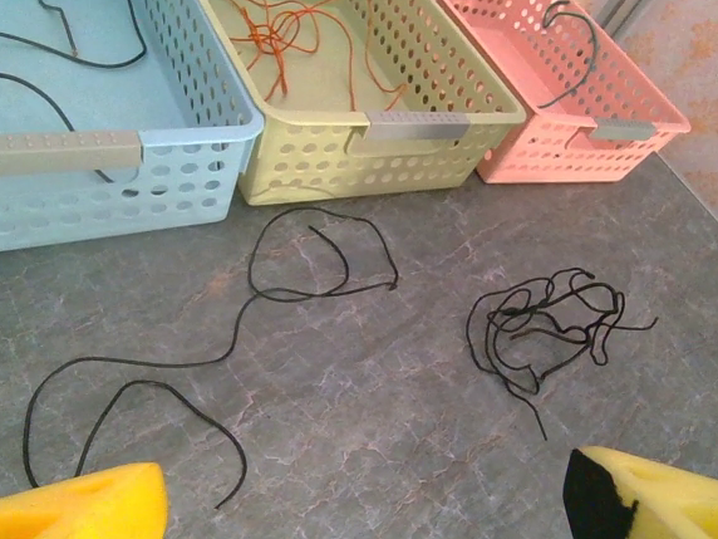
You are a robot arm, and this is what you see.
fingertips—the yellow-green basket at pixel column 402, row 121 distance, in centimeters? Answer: 24.5
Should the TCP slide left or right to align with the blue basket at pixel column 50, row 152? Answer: left
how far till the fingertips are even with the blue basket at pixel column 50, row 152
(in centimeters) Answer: 13.6
